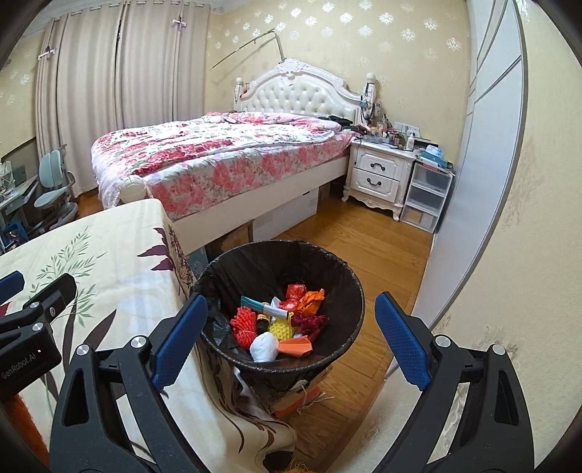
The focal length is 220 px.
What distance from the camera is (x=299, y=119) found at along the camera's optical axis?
169.8 cm

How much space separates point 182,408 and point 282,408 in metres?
0.39

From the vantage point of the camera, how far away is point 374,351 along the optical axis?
81.4 cm

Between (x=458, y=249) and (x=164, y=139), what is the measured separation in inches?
61.16

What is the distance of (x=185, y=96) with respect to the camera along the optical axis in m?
2.53

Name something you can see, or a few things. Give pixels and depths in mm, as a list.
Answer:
- white nightstand (378,174): 1674 mm
- bed (218,156): 861 mm
- wooden floor (363,239): 1505 mm
- round bin (351,287): 371 mm

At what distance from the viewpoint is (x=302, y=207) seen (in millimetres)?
1578

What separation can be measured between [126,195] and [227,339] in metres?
0.55

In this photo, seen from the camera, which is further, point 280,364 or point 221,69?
point 221,69

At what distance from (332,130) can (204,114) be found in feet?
7.95

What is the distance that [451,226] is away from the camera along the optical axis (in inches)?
33.97

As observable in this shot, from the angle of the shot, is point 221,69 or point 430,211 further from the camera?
point 221,69

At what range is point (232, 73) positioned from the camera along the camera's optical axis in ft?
8.47

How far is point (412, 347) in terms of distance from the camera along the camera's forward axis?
0.07m

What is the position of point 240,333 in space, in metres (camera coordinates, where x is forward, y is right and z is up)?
(0.354, -0.088, -0.168)

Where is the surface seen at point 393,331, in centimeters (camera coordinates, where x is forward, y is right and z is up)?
(8.7, 4.5, -4.3)

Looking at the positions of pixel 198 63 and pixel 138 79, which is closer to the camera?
pixel 138 79

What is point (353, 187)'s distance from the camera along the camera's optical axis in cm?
185.9
